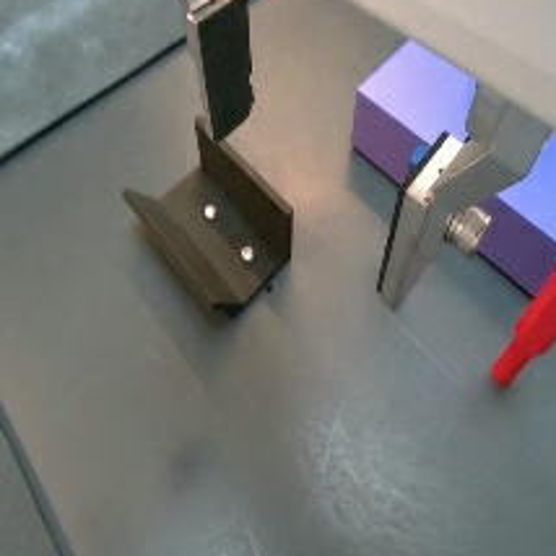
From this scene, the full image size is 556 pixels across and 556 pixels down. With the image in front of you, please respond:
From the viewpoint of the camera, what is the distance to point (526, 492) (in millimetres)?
272

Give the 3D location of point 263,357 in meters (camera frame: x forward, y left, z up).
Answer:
(0.317, 0.011, -0.046)

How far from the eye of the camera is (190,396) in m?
0.304

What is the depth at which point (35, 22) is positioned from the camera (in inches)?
16.47

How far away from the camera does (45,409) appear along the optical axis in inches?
11.86

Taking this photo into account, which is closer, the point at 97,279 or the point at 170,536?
the point at 170,536

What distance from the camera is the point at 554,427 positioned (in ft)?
0.952

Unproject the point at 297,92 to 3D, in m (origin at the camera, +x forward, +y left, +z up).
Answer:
(0.453, -0.022, 0.156)

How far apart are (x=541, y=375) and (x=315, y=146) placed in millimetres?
252

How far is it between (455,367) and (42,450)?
0.308 meters

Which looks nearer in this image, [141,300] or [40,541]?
[40,541]

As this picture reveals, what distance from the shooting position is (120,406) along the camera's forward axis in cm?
30.2

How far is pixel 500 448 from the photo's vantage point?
28.5 centimetres

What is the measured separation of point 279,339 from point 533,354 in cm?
17.8

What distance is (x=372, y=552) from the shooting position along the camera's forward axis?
258 mm

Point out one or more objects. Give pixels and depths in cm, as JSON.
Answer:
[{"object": "fixture", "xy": [214, 232], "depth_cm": 36.2}, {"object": "red peg", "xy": [546, 326], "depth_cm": 24.4}, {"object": "slab", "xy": [406, 113], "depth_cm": 35.5}]

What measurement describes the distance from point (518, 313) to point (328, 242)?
16.3 centimetres
